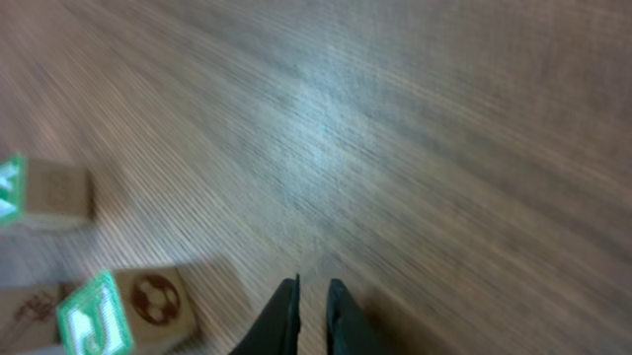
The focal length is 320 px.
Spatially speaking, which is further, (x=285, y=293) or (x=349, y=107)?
(x=349, y=107)

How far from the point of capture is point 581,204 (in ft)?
0.296

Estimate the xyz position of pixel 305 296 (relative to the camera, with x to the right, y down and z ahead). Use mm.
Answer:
(-3, 43, 114)

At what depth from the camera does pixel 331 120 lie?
0.408 ft

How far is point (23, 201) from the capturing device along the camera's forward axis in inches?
5.49

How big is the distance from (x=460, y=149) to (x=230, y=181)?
0.090 metres

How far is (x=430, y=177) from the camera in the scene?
10.7 centimetres

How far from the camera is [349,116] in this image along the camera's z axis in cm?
12.2

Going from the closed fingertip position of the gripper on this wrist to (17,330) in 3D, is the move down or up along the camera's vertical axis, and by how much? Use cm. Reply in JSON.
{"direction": "down", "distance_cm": 3.5}

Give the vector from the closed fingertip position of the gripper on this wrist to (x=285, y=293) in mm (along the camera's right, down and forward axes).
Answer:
(-7, -5, -14)

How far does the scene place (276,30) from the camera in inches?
5.66

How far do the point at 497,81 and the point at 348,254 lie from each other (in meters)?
0.077

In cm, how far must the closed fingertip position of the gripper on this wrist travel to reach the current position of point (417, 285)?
3.4

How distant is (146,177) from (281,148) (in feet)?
0.241

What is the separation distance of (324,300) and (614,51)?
11.9 cm

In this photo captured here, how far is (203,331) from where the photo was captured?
0.415 feet

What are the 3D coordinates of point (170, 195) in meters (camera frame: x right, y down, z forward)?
(-0.066, 0.009, 0.147)

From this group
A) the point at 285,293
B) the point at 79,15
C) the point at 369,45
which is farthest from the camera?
the point at 79,15

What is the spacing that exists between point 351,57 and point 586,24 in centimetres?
7.5

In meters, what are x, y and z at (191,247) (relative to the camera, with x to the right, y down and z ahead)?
(-0.052, 0.030, 0.137)

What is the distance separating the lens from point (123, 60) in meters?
0.180

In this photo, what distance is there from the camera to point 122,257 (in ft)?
0.493

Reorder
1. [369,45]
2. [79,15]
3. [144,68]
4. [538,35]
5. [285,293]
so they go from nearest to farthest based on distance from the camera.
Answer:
[285,293]
[538,35]
[369,45]
[144,68]
[79,15]

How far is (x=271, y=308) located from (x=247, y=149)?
3.07 inches

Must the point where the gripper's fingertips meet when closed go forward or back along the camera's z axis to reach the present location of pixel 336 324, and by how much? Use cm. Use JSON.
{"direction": "back", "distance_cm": 2.7}

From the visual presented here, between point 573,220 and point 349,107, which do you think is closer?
point 573,220

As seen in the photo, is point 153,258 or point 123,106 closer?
point 153,258
